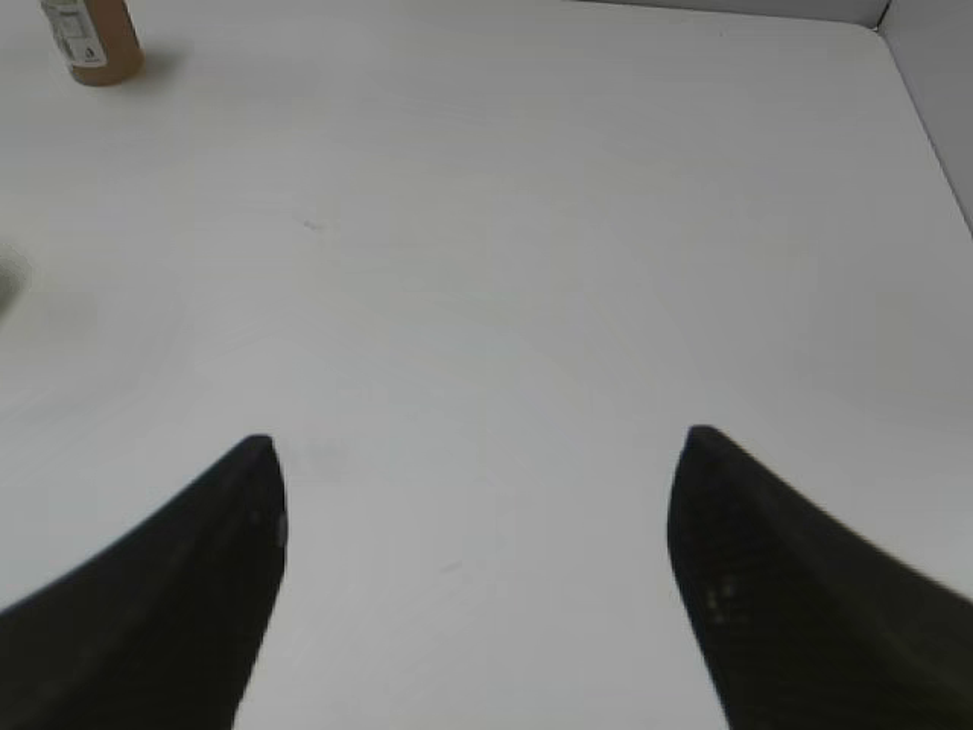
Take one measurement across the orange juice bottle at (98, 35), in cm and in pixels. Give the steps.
Physical span ~ 5.1 cm
Endpoints: (58, 49), (133, 23)
Span in pixels = sqrt((133 - 58)**2 + (49 - 23)**2) = 79 px
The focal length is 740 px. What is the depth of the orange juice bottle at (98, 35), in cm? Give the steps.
Depth = focal length * physical span / span in pixels = 740 * 5.1 / 79 = 47.8 cm
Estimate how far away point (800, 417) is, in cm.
37.9
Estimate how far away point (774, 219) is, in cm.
46.6
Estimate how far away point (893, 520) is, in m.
0.347
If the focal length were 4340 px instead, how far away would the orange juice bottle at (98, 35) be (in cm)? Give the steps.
Depth = focal length * physical span / span in pixels = 4340 * 5.1 / 79 = 280.2 cm
